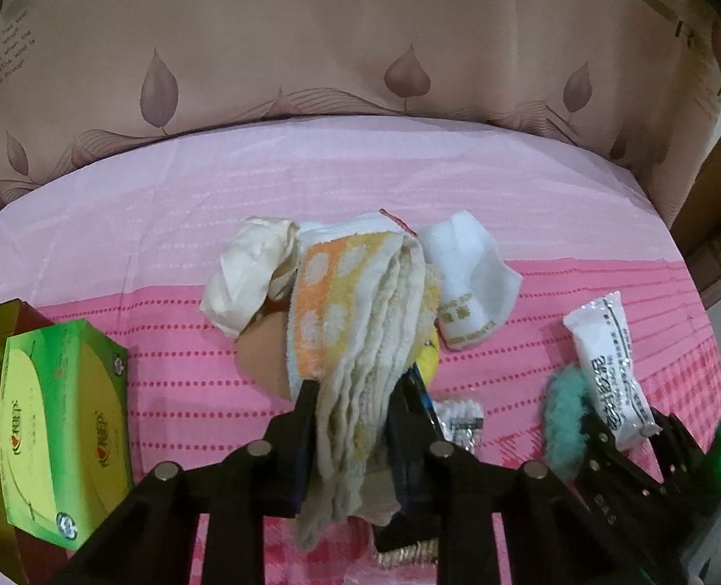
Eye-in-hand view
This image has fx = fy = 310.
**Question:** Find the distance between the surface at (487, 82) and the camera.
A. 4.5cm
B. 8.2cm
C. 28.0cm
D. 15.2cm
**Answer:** C

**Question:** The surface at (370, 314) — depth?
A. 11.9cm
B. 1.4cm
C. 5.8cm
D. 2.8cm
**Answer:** A

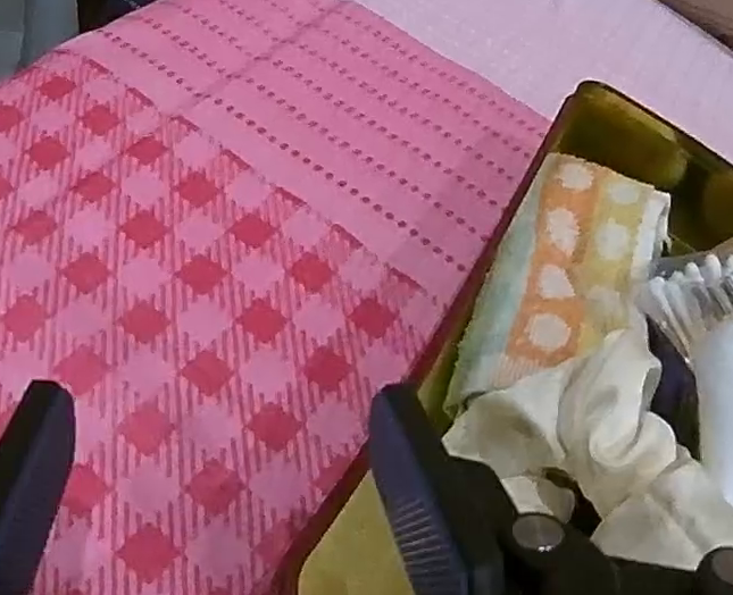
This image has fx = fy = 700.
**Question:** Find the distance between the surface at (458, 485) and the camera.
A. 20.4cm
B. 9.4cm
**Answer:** B

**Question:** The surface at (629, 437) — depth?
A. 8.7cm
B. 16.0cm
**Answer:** B

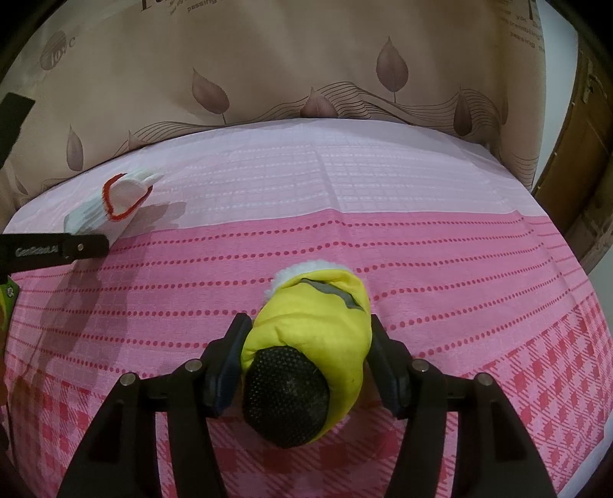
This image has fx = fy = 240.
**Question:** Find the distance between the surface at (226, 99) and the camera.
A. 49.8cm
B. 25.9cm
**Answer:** B

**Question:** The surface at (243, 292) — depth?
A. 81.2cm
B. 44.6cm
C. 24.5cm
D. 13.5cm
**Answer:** D

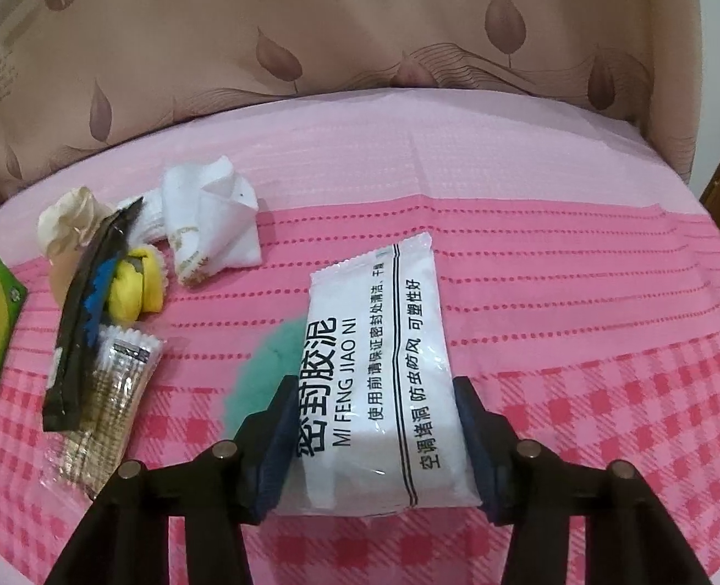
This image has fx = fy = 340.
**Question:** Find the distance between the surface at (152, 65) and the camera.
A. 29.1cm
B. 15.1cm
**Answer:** A

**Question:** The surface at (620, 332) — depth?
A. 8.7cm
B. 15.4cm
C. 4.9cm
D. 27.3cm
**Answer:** B

